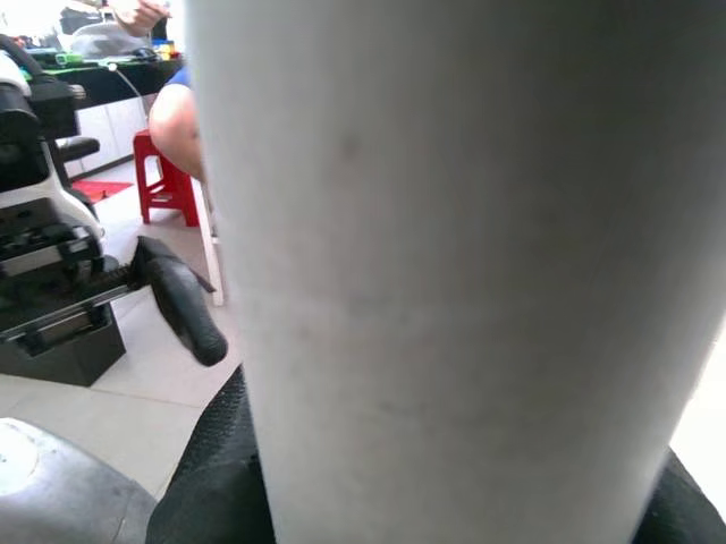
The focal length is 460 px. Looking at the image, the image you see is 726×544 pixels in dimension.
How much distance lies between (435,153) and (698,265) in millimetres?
33

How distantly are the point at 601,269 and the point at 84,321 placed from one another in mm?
223

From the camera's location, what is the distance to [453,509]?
0.202 ft

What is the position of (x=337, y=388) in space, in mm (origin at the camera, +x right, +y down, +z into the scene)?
(-3, 15, 57)

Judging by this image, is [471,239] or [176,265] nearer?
[471,239]

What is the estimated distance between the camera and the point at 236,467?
0.068m

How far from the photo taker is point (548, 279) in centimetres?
4.8

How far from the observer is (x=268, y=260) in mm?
55

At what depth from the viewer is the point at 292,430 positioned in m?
0.062

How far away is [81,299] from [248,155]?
194mm

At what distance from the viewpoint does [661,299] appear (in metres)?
0.051

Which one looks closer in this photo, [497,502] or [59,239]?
[497,502]

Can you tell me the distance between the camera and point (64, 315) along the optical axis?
0.659ft

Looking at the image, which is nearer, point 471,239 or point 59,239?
point 471,239

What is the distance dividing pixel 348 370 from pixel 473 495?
2.5cm

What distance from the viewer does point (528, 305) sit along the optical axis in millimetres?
49

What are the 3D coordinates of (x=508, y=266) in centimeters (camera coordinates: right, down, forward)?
(1.6, 0.0, 4.8)

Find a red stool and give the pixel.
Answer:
(166, 170)

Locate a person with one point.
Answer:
[177,119]
